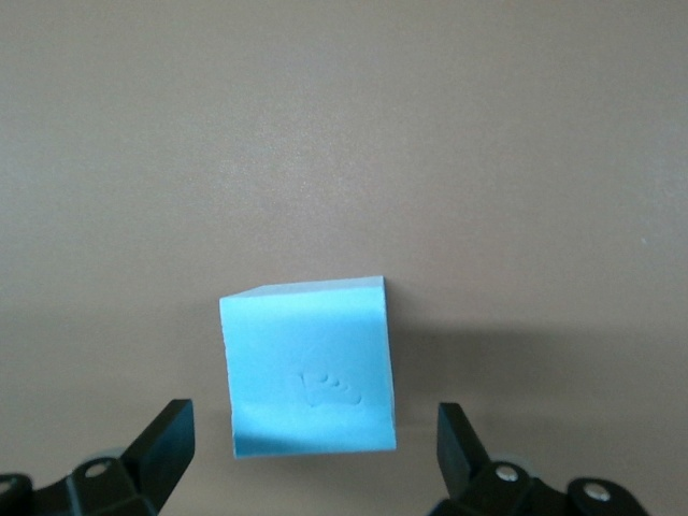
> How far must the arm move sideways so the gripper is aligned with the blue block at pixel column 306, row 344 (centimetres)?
The horizontal offset in the image from the tool tip to the blue block at pixel column 306, row 344 is 0.3 centimetres to the left.
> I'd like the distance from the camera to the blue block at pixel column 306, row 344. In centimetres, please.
The scene depth at the blue block at pixel column 306, row 344 is 14.7 centimetres.
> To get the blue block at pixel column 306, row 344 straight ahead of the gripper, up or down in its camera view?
In the gripper's camera frame, the direction toward the blue block at pixel column 306, row 344 is up.
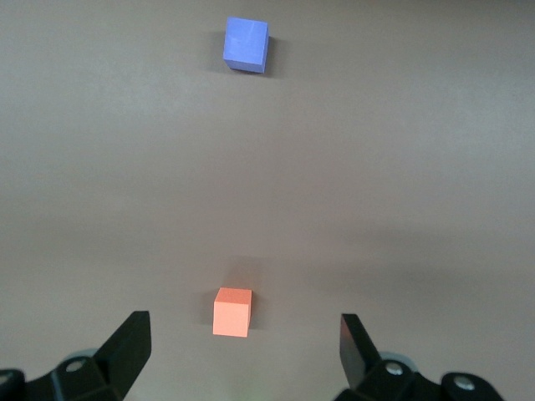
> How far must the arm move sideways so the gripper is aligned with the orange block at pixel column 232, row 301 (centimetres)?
The horizontal offset in the image from the tool tip to the orange block at pixel column 232, row 301 is 5.0 centimetres to the left.
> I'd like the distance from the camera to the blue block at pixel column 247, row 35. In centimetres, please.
The scene depth at the blue block at pixel column 247, row 35 is 47.9 centimetres.
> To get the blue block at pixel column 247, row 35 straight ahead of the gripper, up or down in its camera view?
In the gripper's camera frame, the direction toward the blue block at pixel column 247, row 35 is up.
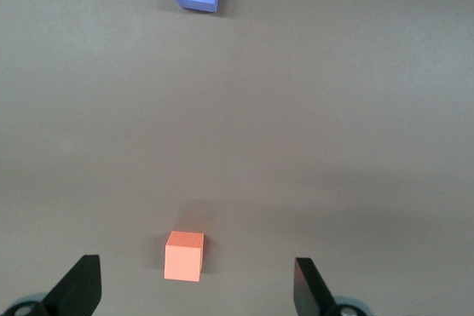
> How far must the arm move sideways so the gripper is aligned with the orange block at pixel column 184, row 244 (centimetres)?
The horizontal offset in the image from the tool tip to the orange block at pixel column 184, row 244 is 5.0 centimetres to the left.
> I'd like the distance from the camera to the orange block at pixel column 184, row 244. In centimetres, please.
The scene depth at the orange block at pixel column 184, row 244 is 57.0 centimetres.
